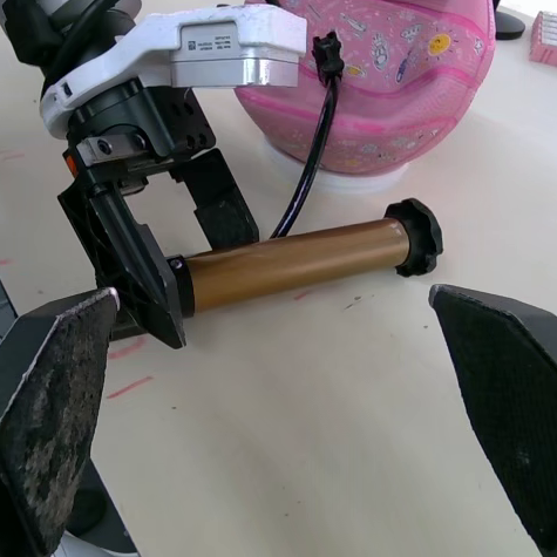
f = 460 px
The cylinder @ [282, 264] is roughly 2.5 cm across.
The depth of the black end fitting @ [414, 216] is 25.9 cm.
